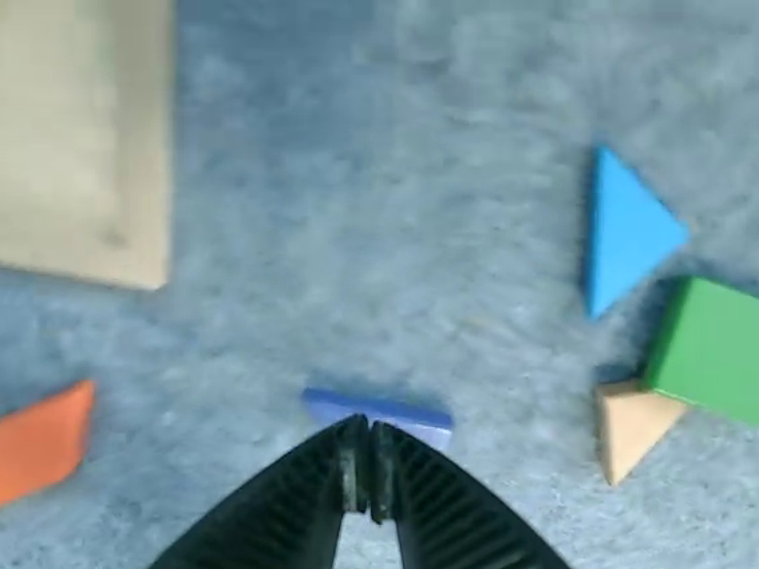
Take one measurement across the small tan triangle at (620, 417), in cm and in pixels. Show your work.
True span: about 2.4 cm
Opposite edges: (596, 394), (651, 447)
Span in pixels = sqrt((651 - 596)^2 + (447 - 394)^2) = 76 px
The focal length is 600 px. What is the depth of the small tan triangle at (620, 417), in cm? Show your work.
Distance from the camera = focal length * true span / span in pixels = 600 * 2.4 / 76 = 18.9 cm
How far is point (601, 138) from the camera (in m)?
0.16
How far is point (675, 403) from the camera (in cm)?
18.0
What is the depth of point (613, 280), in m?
0.17
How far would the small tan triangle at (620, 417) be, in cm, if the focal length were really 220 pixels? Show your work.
Distance from the camera = focal length * true span / span in pixels = 220 * 2.4 / 76 = 6.9 cm
